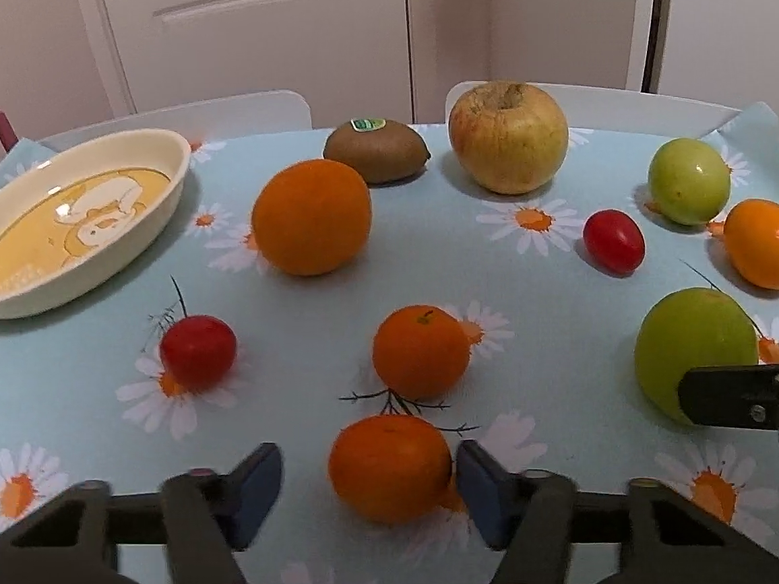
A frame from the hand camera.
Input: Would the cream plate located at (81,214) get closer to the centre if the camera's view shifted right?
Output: no
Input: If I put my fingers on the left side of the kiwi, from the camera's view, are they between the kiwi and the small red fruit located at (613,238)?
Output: no
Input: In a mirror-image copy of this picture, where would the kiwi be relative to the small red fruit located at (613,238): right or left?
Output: right
